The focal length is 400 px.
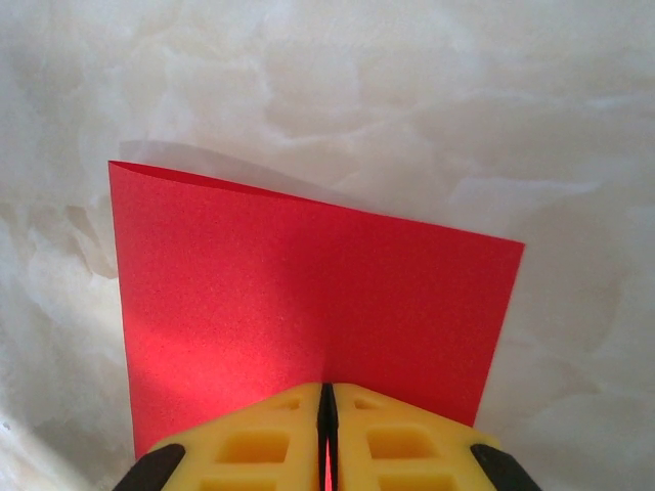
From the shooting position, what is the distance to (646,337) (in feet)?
0.210

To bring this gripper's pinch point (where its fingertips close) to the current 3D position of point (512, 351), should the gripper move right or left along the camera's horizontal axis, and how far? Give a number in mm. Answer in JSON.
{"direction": "right", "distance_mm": 33}

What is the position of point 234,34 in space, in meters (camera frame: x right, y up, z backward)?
(-0.019, 0.044, -0.081)

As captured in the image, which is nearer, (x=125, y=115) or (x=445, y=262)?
(x=445, y=262)

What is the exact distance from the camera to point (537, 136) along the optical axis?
6.3 cm

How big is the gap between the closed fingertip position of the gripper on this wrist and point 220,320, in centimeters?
3.3

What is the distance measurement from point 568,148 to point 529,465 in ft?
0.197

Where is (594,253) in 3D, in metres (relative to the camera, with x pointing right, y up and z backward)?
(0.043, -0.001, -0.064)

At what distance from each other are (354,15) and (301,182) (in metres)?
0.032

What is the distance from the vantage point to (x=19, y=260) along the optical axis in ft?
0.445

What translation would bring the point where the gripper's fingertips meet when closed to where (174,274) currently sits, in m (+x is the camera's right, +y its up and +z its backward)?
(-0.039, 0.029, -0.008)

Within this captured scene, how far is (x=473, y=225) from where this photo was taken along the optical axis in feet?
0.232

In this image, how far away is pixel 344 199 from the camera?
8.0 cm

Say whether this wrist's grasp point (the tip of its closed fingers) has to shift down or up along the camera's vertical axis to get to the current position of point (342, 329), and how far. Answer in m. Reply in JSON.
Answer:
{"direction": "up", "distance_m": 0.018}

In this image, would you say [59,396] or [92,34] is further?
[59,396]

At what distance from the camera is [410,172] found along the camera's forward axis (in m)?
0.073

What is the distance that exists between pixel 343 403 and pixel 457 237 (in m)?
0.038

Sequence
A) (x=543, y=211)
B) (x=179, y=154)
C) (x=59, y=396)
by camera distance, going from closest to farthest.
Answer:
(x=543, y=211)
(x=179, y=154)
(x=59, y=396)

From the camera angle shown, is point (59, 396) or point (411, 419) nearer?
point (411, 419)

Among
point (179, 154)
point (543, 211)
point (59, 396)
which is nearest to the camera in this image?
point (543, 211)

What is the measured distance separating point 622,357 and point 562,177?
3.2 cm

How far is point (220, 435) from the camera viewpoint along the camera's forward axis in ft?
0.221

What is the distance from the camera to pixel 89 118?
0.343ft

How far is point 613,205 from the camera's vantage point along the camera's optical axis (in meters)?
0.061

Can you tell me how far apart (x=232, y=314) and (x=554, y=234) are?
0.228 ft

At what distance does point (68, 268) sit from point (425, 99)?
0.117 metres

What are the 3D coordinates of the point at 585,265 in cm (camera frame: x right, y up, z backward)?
(4.2, -0.3, -6.5)
